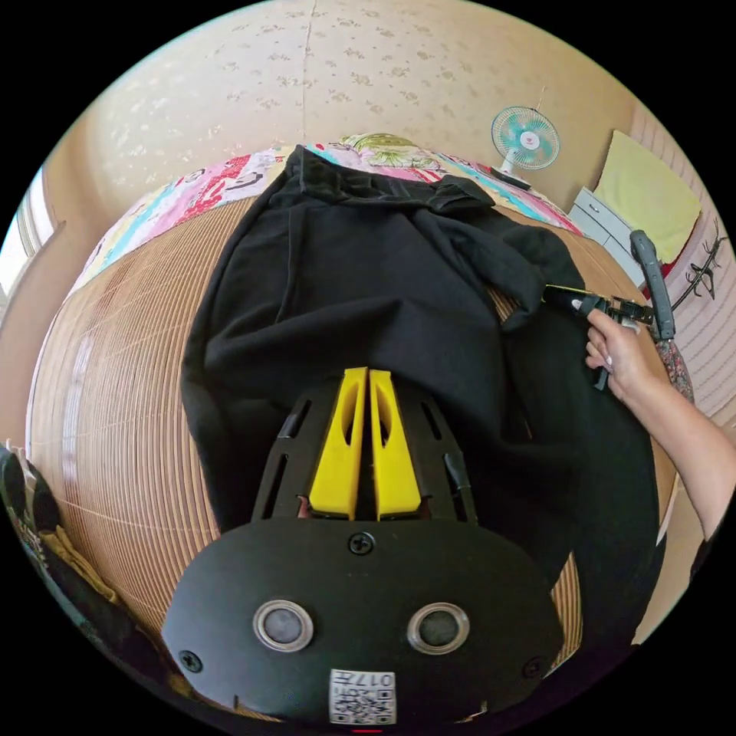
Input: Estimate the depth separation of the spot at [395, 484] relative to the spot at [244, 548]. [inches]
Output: 1.1 in
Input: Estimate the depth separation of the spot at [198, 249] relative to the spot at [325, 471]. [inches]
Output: 7.5 in
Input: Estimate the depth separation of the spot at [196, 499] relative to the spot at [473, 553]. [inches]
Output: 3.4 in
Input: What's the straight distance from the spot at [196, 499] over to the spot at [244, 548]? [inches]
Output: 6.2 in
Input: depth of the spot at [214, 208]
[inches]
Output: 13.3 in
